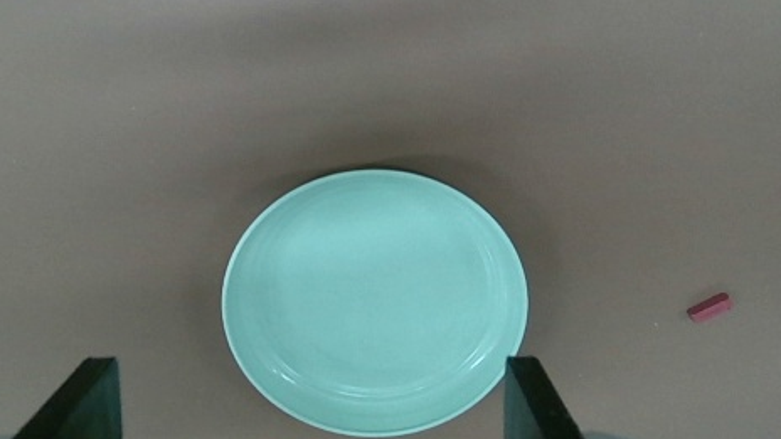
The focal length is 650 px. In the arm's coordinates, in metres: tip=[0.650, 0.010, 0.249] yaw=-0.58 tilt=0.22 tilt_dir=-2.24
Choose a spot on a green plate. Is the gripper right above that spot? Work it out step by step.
Green plate: pixel (374, 300)
Going straight down, the gripper lands at: (345, 99)
Offset right in the image ≈ 0.016 m
Offset up in the image ≈ -0.139 m
Image right, in the arm's axes = (cos(yaw), sin(yaw)) = (cos(-0.58), sin(-0.58)) = (0.836, -0.548)
Image up, in the arm's axes = (-sin(yaw), cos(yaw)) = (0.548, 0.836)
Move = offset right × image right + offset up × image up = 0.016 × (0.836, -0.548) + (-0.139) × (0.548, 0.836) = (-0.063, -0.125) m
New position = tip + move = (0.650, 0.010) + (-0.063, -0.125) = (0.587, -0.115) m
Length of the move = √((-0.063)² + (-0.125)²) = 0.140 m
Lined up (within 0.02 m)? 0.140 ≥ 0.02, so no
